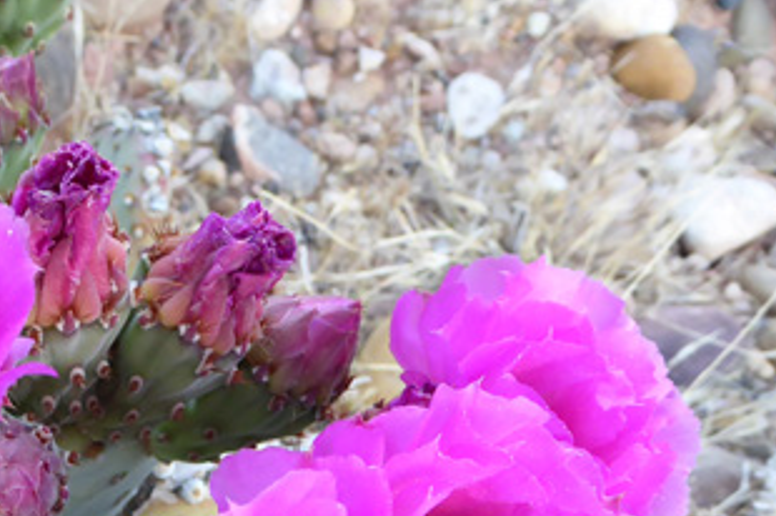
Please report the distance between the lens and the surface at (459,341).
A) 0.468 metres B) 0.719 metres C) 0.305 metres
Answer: C
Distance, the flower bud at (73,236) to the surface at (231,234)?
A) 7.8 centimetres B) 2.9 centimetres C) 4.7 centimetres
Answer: B
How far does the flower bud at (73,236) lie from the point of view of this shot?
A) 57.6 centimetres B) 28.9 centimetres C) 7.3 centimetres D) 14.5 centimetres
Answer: B
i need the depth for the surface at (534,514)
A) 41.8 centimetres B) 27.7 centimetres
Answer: B
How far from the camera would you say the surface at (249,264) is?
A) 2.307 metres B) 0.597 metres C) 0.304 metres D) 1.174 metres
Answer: C
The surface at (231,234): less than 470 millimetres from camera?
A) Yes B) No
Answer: A
